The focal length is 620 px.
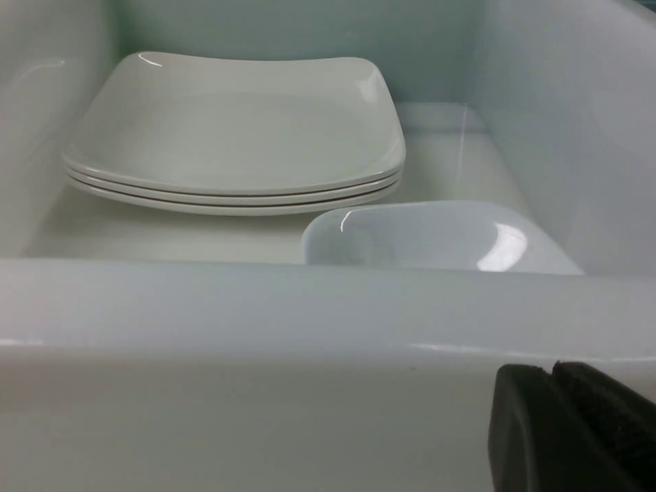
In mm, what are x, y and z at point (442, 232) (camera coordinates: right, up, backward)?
(60, 7, -325)

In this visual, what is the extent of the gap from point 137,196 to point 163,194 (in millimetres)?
19

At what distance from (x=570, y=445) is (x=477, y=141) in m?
0.48

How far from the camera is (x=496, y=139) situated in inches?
20.54

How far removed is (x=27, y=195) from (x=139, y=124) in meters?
0.12

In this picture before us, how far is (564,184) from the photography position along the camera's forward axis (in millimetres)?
402

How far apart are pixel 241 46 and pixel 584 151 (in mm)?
333

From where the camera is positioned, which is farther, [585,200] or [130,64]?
[130,64]

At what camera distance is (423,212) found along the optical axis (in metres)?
0.32

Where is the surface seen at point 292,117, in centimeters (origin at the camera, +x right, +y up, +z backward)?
(-3.0, 10.7, -51.3)

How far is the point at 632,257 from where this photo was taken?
32.7 centimetres

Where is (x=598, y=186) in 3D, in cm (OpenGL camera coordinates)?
(15.4, 3.4, -36.1)

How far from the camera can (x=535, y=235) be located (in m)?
0.32

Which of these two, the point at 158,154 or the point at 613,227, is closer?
the point at 613,227

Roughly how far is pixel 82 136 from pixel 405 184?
242 millimetres

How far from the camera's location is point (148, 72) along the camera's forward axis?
53.9 cm

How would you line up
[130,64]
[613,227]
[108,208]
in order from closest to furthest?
1. [613,227]
2. [108,208]
3. [130,64]

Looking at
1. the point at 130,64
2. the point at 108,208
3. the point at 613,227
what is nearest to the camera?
the point at 613,227

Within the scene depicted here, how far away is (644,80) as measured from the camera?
0.32m

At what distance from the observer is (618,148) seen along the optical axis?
344mm

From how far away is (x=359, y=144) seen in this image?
47.3 centimetres

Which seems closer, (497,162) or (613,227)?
(613,227)

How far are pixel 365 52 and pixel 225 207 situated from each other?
26.2 centimetres
